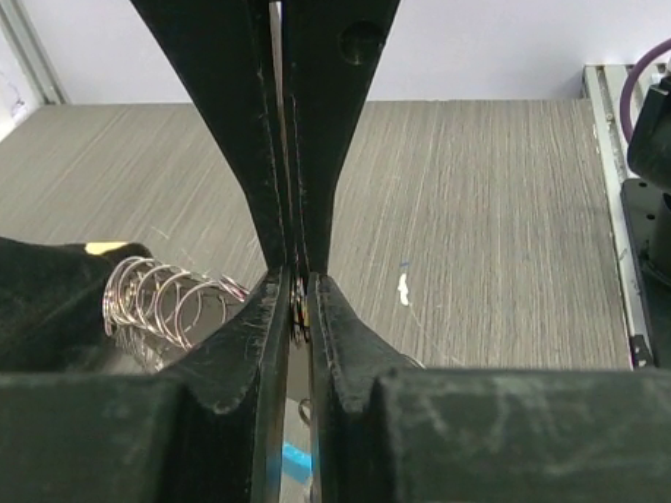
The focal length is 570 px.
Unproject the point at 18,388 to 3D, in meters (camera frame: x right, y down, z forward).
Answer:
(-0.019, 0.008, 0.034)

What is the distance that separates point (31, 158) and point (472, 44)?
1.785 feet

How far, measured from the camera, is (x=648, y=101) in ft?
1.088

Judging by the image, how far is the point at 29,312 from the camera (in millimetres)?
362

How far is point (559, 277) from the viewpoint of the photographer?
431mm

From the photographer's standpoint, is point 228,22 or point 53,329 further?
point 53,329

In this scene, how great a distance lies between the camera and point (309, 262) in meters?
0.144

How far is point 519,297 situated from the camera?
42.3 centimetres

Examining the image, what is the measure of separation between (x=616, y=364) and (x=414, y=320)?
5.16 inches

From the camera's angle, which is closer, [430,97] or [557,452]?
[557,452]

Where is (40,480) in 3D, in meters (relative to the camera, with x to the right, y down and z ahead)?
(-0.016, 0.013, 0.031)

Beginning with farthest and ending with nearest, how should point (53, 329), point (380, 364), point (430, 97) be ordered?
point (430, 97) → point (53, 329) → point (380, 364)

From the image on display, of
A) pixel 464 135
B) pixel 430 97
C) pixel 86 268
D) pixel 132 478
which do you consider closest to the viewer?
pixel 132 478

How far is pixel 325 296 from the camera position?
12.1 cm

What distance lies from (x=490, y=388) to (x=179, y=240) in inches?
20.11

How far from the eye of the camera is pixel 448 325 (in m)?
0.414

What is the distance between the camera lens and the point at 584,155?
528 mm

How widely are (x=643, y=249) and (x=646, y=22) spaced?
313mm

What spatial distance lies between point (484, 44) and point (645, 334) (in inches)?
15.31

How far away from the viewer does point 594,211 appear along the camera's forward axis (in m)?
0.475

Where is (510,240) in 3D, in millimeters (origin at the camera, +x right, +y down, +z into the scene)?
(140, -9, 465)

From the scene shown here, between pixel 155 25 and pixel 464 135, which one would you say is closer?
pixel 155 25

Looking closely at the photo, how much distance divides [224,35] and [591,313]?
0.376m
